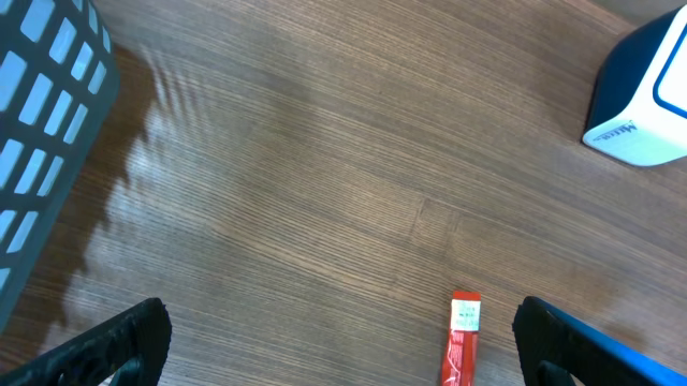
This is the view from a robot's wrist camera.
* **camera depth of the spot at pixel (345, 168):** 309 mm
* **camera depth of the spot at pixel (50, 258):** 258 mm
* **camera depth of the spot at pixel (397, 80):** 329 mm
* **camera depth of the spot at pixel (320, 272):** 293 mm
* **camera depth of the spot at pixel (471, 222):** 324 mm
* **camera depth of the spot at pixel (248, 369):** 273 mm
